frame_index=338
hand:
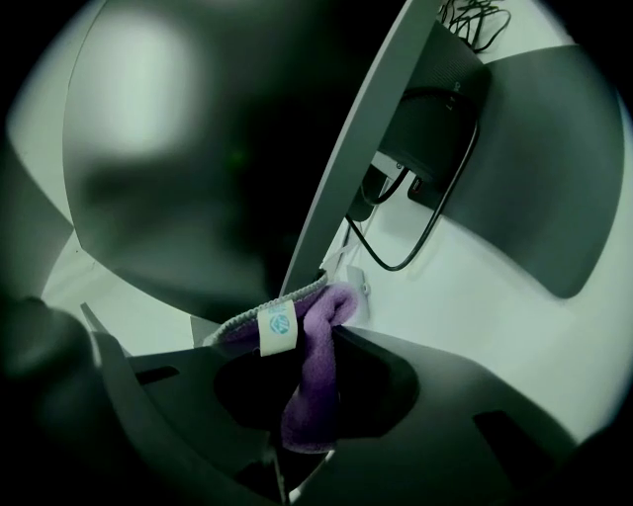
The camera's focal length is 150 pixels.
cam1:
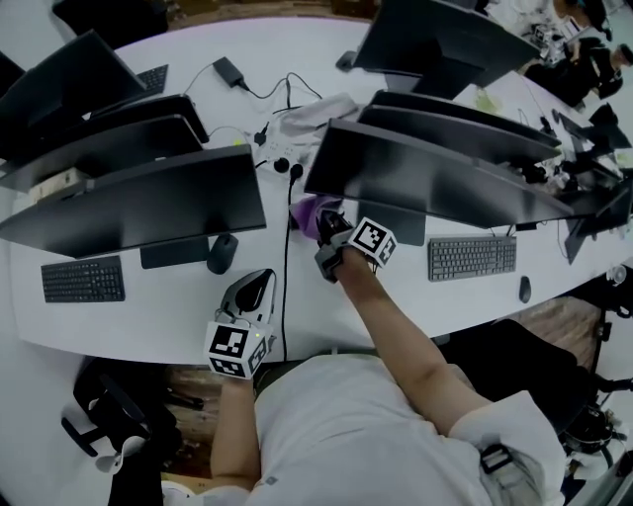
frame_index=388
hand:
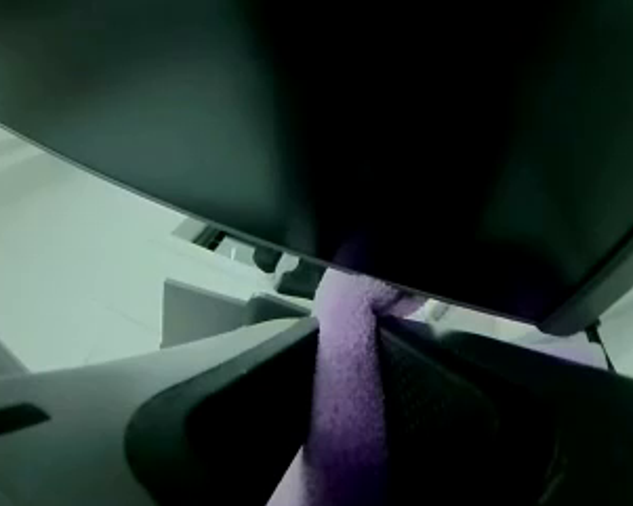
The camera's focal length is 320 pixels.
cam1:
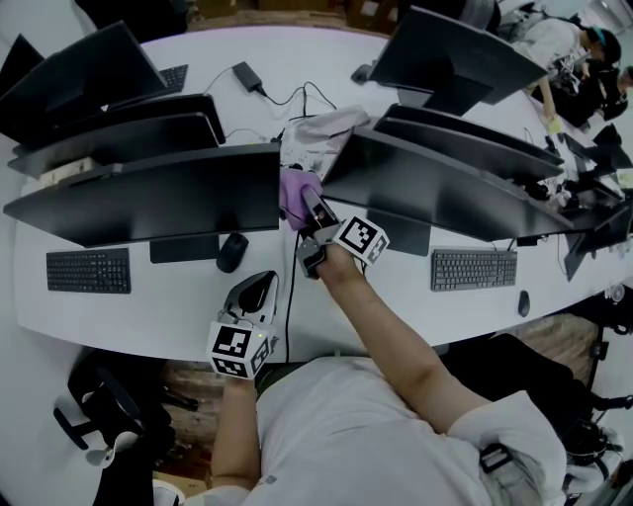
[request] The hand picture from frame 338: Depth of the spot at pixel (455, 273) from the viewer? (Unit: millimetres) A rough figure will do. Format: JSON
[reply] {"value_mm": 112}
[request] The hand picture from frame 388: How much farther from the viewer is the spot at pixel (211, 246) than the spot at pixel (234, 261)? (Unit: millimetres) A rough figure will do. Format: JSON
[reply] {"value_mm": 550}
